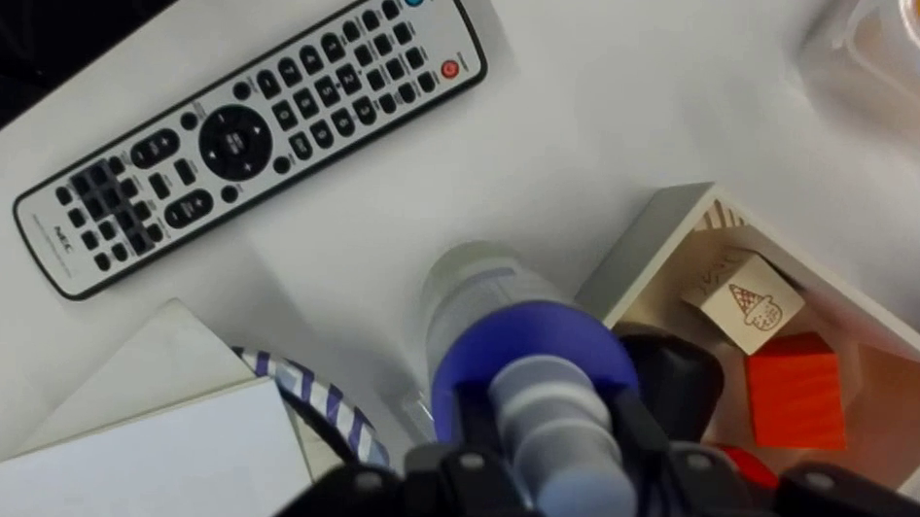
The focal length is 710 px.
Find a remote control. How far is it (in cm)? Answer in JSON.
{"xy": [254, 147], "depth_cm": 29.3}
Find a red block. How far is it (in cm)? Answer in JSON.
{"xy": [796, 393], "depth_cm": 29.3}
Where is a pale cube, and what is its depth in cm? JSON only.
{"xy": [748, 300], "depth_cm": 29.5}
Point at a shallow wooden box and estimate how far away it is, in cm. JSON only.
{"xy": [647, 250], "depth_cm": 27.9}
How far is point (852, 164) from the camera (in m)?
0.312
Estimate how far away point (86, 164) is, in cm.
29.5
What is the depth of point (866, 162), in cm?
31.2
